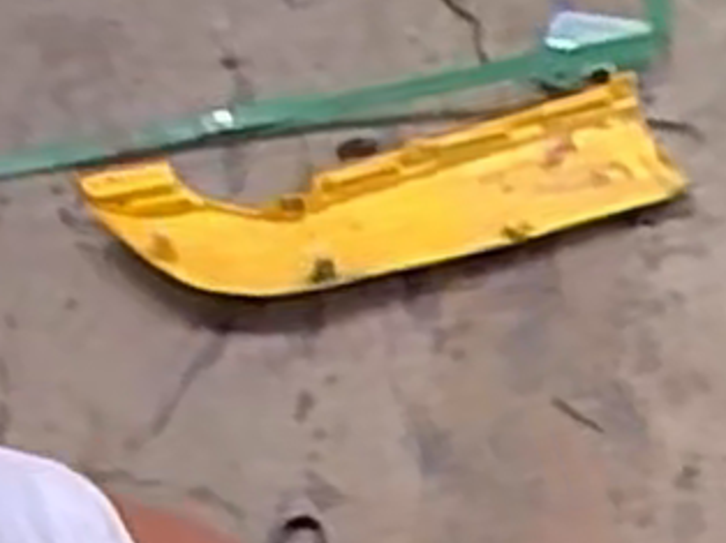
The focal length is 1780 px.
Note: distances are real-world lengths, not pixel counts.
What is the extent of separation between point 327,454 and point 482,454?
0.310 ft

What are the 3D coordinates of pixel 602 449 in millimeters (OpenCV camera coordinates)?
(147, 109, 1085)

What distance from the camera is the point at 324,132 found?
1226 mm

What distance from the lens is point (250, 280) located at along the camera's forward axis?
113.7 cm

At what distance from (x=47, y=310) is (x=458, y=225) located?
269 millimetres

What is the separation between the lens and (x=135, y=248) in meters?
1.148

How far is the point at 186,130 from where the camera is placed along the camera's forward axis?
3.991 feet

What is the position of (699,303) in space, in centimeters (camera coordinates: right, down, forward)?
(21.7, 2.0, 113.9)

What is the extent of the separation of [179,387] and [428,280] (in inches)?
6.73

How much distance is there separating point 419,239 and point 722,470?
251 millimetres

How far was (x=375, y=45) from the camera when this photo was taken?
4.284 ft

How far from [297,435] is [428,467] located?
8.5cm

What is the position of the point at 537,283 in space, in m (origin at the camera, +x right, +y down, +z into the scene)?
(0.113, 0.007, 1.153)

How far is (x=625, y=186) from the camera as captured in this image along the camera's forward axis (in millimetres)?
1187

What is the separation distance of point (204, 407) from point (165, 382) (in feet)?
0.102

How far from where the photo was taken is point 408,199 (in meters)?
1.175

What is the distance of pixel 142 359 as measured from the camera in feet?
3.726

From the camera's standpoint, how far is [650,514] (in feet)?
3.455
